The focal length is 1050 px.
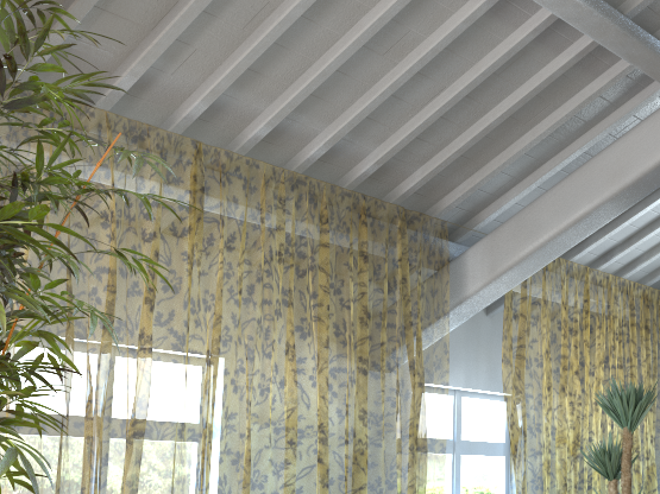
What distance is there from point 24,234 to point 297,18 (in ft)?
7.84

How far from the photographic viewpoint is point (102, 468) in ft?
31.5

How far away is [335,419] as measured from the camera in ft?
35.1

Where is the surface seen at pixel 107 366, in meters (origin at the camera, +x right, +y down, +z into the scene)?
(-3.18, 1.73, 15.45)

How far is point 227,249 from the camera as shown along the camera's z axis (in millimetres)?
10733

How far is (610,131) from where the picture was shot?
6.68 metres

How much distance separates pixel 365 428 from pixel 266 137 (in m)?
7.70

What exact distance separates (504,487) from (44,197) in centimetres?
637

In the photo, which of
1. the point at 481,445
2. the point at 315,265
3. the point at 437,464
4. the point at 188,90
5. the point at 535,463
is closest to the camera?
the point at 188,90

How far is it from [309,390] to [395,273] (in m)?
1.94

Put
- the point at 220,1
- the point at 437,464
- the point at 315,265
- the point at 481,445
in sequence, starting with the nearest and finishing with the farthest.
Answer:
the point at 220,1 → the point at 481,445 → the point at 315,265 → the point at 437,464

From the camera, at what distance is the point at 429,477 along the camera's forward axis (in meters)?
11.7

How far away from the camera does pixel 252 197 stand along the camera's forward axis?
34.6 feet

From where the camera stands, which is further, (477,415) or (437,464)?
(437,464)

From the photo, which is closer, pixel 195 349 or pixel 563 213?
pixel 563 213

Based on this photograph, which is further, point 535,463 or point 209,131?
point 535,463

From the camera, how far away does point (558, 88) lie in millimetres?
6223

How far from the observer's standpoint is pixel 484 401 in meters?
8.72

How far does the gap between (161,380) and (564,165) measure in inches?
187

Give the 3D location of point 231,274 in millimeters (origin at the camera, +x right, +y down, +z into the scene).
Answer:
(-972, 283, 10616)

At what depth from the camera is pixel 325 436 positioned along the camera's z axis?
13446 millimetres

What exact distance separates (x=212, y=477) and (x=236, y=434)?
53 centimetres

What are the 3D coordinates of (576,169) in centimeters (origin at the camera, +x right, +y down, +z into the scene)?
(154, -49, 654)
